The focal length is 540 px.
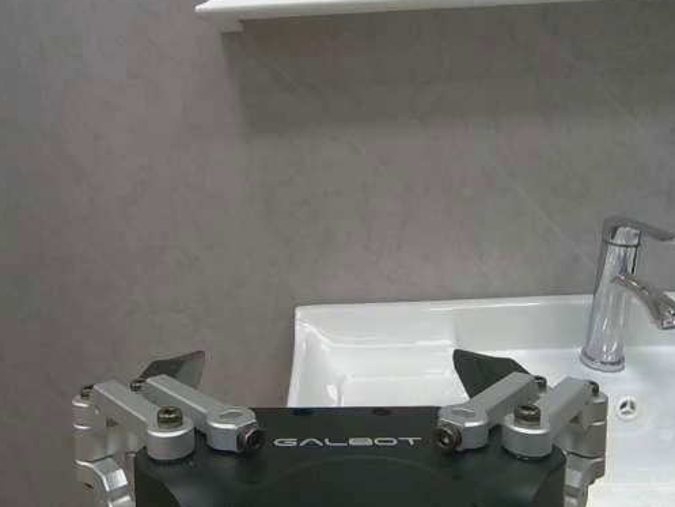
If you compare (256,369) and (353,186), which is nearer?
(353,186)

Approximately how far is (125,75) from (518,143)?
51.0 cm

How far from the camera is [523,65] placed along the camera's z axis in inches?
26.30

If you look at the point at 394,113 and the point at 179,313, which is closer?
the point at 394,113

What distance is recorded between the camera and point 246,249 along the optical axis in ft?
2.38

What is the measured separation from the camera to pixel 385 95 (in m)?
0.67

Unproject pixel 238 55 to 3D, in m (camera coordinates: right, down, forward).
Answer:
(-0.124, -0.248, 0.653)

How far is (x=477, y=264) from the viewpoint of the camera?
2.427 feet

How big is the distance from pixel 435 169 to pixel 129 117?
40.3 centimetres

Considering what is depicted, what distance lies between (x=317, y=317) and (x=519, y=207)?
30.6 cm

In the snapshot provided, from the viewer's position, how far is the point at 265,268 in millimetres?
733

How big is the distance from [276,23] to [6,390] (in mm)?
664

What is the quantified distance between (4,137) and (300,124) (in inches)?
15.55

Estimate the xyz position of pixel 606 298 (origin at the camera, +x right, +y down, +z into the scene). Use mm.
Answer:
(326, 54, 670)

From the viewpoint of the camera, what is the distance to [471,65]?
2.185ft

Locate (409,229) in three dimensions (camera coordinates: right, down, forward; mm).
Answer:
(95, -33, 722)

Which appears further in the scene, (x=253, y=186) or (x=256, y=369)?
(x=256, y=369)

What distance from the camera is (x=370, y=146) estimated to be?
69.0cm

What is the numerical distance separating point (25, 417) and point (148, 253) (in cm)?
34.1

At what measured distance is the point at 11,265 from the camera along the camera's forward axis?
72.3cm

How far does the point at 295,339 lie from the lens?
69.8cm
